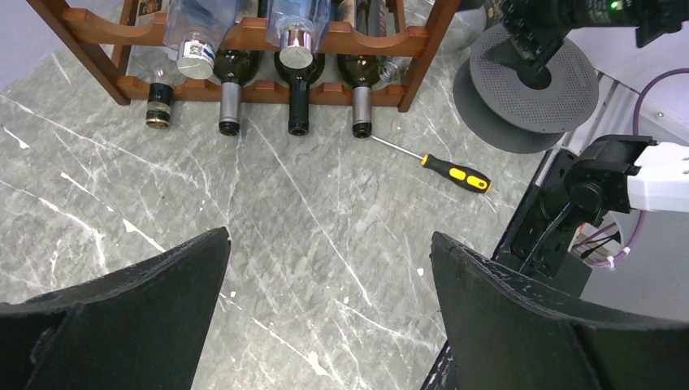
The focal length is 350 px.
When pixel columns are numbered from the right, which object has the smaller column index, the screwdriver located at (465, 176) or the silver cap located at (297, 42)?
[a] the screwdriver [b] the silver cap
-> a
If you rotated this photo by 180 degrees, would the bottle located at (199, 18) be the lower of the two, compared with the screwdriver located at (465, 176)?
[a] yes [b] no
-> a
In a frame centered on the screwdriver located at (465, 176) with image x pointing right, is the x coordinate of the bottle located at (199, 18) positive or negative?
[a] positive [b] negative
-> b
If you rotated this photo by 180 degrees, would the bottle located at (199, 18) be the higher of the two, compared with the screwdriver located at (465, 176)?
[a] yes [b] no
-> b
